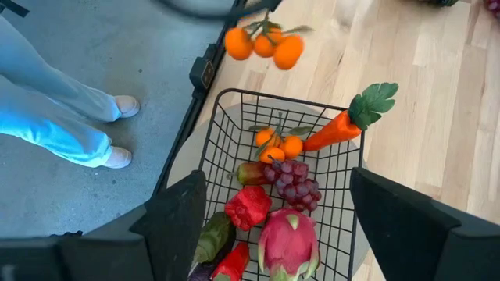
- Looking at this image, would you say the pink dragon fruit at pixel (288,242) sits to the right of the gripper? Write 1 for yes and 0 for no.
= 1
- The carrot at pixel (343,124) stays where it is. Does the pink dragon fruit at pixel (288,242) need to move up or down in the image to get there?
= up
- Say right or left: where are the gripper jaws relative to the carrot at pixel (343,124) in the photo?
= left
